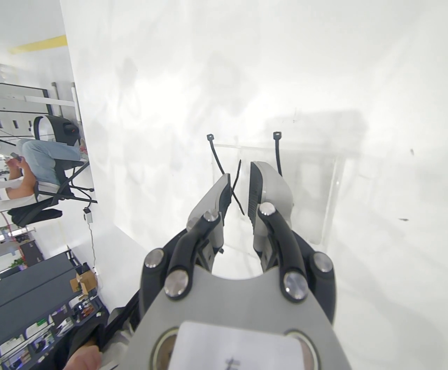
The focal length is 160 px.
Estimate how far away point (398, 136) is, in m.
0.100
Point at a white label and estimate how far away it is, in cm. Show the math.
Pixel: (242, 345)
Endpoints: (174, 345), (306, 345)
Size in the image = 306 - 174 = 132 px
True size ~ 4.0 cm
Distance from the camera = focal length * true size / size in the image = 160 * 4.0 / 132 = 4.8 cm
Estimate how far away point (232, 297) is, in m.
0.055
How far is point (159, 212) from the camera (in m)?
0.265
